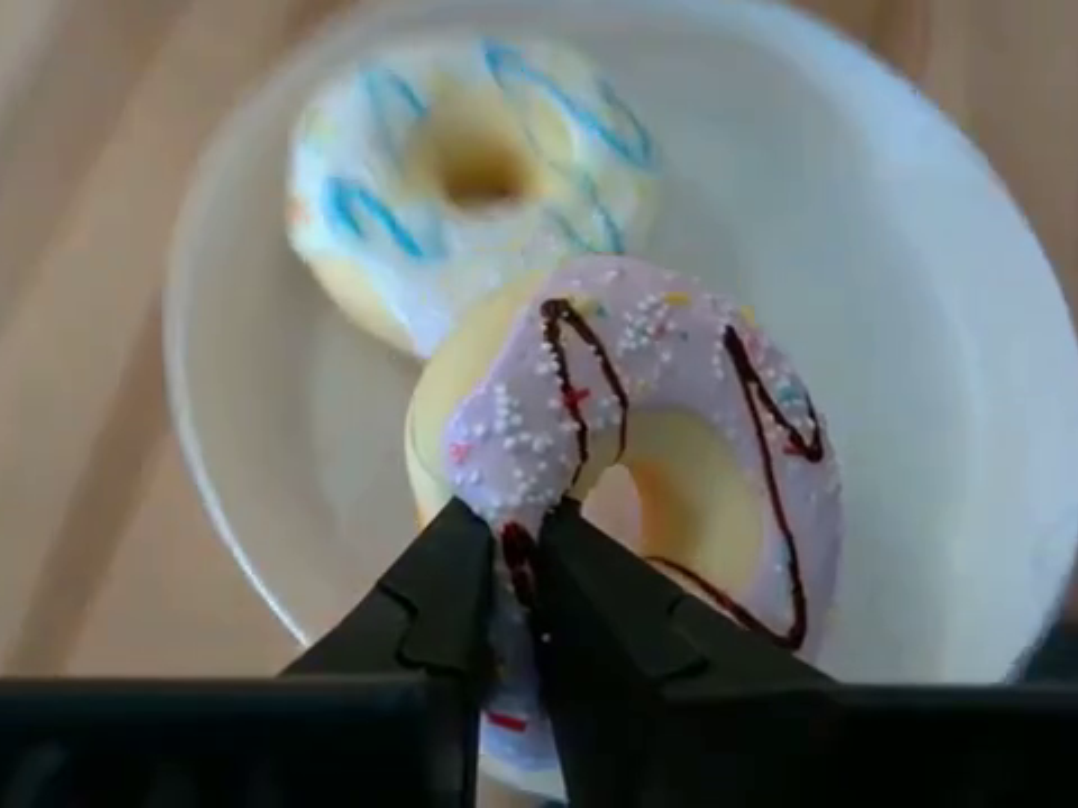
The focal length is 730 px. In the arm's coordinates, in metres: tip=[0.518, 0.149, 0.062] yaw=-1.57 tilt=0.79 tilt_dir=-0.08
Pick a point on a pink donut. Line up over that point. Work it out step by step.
Pink donut: pixel (647, 461)
Where the gripper would land: (488, 593)
Gap right in the picture ≈ 0.022 m
Gap up in the picture ≈ 0.014 m
Picture right, in the arm's axes = (cos(yaw), sin(yaw)) = (cos(-1.57), sin(-1.57)) = (0.001, -1.000)
Picture up, in the arm's axes = (-sin(yaw), cos(yaw)) = (1.000, 0.001)
Move = gap right × picture right + gap up × picture up = 0.022 × (0.001, -1.000) + 0.014 × (1.000, 0.001) = (0.014, -0.022) m
New position = tip + move = (0.518, 0.149) + (0.014, -0.022) = (0.532, 0.127) m
Length of the move = √(0.014² + (-0.022)²) = 0.026 m
Lined up before moving (within 0.02 m)? 0.026 ≥ 0.02, so no
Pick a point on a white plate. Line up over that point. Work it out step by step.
White plate: pixel (946, 315)
Where the gripper would land: (488, 593)
Gap right in the picture ≈ 0.113 m
Gap up in the picture ≈ 0.067 m
Picture right, in the arm's axes = (cos(yaw), sin(yaw)) = (cos(-1.57), sin(-1.57)) = (0.001, -1.000)
Picture up, in the arm's axes = (-sin(yaw), cos(yaw)) = (1.000, 0.001)
Move = gap right × picture right + gap up × picture up = 0.113 × (0.001, -1.000) + 0.067 × (1.000, 0.001) = (0.067, -0.113) m
New position = tip + move = (0.518, 0.149) + (0.067, -0.113) = (0.585, 0.036) m
Length of the move = √(0.067² + (-0.113)²) = 0.131 m
Lined up before moving (within 0.02 m)? 0.131 ≥ 0.02, so no
